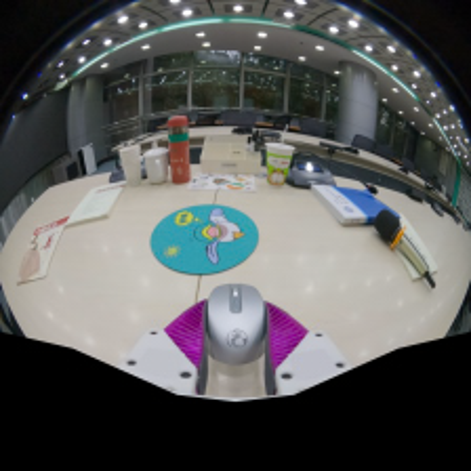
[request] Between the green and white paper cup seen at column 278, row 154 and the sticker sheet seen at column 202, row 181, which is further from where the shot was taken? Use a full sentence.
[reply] Of the sticker sheet seen at column 202, row 181 and the green and white paper cup seen at column 278, row 154, the camera is farther from the sticker sheet.
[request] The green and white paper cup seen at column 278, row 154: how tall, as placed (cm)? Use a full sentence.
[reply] The green and white paper cup seen at column 278, row 154 stands 13.2 centimeters high.
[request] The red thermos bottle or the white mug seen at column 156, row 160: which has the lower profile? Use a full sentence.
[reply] Of the red thermos bottle and the white mug seen at column 156, row 160, the white mug is less tall.
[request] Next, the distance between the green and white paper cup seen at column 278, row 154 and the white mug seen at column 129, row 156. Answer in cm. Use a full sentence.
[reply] The Euclidean distance from the green and white paper cup seen at column 278, row 154 to the white mug seen at column 129, row 156 measures 47.8 centimeters.
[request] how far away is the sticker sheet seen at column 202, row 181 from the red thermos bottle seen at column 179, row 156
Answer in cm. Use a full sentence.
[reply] The estimated distance from the sticker sheet seen at column 202, row 181 to the red thermos bottle seen at column 179, row 156 is 11.5 centimeters.
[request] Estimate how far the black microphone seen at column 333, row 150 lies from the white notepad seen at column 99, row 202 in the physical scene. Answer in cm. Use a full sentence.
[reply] The actual distance between the white notepad seen at column 99, row 202 and the black microphone seen at column 333, row 150 is close to 186.5 centimeters.
